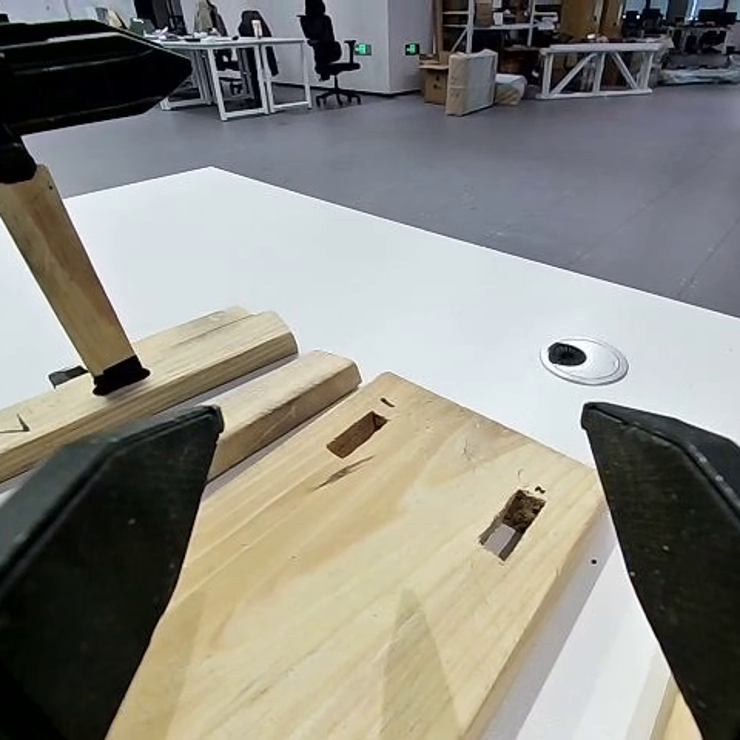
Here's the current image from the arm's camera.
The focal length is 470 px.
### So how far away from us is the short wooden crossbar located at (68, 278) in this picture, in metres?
0.235

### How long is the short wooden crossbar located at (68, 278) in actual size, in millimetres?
113

